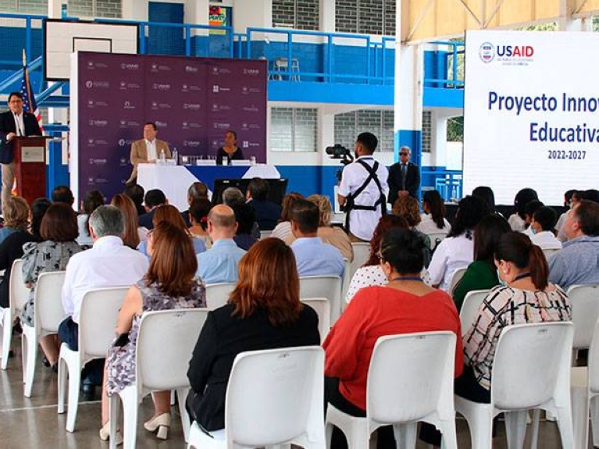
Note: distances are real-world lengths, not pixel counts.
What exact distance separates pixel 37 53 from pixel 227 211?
13.9m

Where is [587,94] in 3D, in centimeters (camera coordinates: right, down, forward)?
(313, -142, 1013)

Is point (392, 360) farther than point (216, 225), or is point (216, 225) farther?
point (216, 225)

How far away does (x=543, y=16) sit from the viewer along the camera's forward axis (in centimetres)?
1322

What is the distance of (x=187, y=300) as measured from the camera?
4088 millimetres

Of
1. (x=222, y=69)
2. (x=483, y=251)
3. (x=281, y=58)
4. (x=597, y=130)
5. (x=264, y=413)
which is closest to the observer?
(x=264, y=413)

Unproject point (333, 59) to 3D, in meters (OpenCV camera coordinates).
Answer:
(0.75, -3.60, 20.53)

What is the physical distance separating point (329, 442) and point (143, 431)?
4.34 feet

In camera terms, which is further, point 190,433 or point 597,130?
point 597,130

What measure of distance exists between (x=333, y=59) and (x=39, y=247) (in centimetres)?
1537

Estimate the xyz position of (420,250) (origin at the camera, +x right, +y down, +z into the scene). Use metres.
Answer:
(0.46, 0.10, 3.54)

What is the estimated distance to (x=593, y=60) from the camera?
10.1 m

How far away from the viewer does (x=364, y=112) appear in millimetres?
21905

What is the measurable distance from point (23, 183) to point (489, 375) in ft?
27.8

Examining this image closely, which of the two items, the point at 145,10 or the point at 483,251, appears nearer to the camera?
the point at 483,251

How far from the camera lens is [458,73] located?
25.7 m

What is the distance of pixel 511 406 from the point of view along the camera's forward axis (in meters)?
3.67

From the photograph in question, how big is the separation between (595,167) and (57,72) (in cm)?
813

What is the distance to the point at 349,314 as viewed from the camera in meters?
3.52

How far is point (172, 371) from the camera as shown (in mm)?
4012

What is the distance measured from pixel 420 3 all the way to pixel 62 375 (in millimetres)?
13059

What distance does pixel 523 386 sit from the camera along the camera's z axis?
12.1 feet

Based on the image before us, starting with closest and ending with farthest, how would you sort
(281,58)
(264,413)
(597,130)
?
1. (264,413)
2. (597,130)
3. (281,58)
